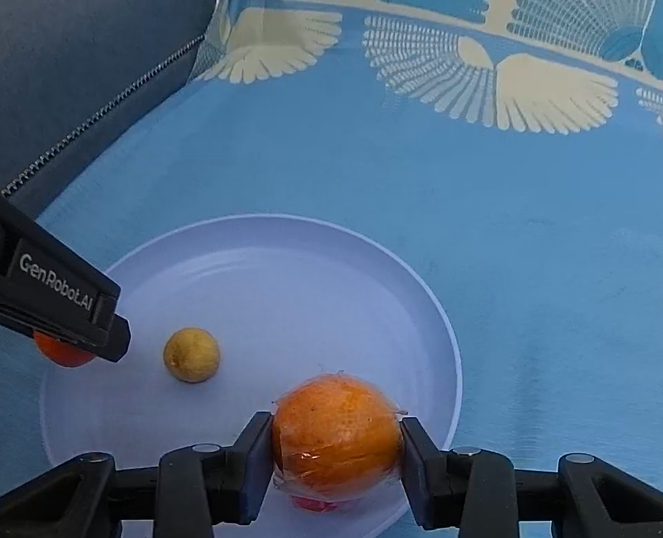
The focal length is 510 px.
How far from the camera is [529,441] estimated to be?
22.2 centimetres

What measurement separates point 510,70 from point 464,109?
0.10 m

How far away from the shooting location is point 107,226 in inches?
12.76

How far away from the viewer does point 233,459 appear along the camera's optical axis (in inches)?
3.90

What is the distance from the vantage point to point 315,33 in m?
0.52

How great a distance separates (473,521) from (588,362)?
0.22 m

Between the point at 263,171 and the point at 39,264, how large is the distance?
11.09 inches

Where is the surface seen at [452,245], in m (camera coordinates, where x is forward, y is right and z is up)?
(0.317, 0.076, 0.016)

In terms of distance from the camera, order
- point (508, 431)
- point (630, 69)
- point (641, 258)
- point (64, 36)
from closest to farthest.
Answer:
point (508, 431) → point (641, 258) → point (64, 36) → point (630, 69)

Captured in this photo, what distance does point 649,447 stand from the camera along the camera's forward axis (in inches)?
8.36

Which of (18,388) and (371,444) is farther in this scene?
(18,388)

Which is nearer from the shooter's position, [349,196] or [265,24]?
[349,196]

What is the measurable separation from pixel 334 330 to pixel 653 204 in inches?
11.00

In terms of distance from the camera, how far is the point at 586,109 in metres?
0.44

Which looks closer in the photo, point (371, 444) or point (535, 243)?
point (371, 444)

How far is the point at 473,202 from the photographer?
13.63 inches

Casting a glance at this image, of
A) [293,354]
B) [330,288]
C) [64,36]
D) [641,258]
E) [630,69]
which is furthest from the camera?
[630,69]

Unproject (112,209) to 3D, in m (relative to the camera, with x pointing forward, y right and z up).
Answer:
(0.336, -0.154, 0.044)

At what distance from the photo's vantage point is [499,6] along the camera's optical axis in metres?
0.47

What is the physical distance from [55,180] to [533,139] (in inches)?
15.17

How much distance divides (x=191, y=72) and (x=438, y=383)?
421 mm

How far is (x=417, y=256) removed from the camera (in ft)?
1.02

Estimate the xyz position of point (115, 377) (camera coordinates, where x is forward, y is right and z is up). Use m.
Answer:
(0.242, -0.111, -0.054)
